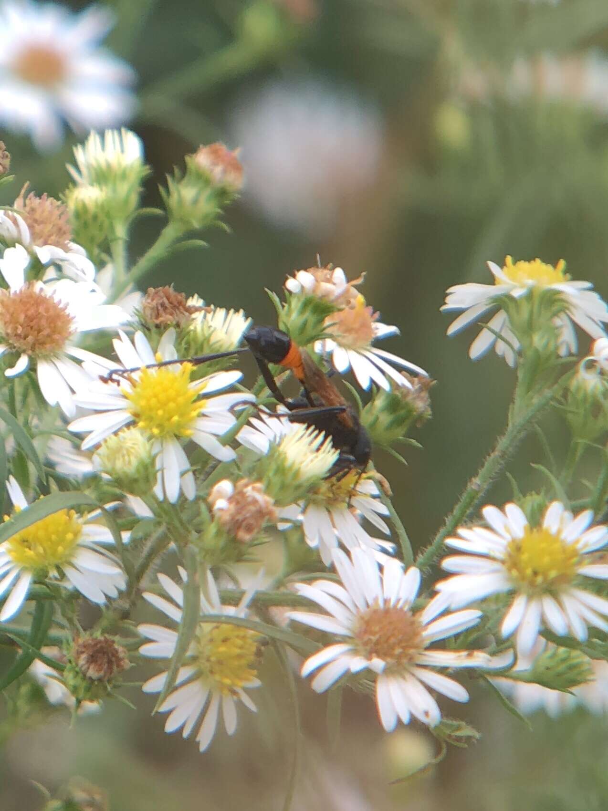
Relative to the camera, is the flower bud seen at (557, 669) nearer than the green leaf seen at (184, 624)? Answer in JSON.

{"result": false}

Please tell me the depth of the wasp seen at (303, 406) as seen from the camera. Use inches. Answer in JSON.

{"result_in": 5.1}

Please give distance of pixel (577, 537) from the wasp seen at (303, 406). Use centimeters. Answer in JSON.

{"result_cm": 2.9}

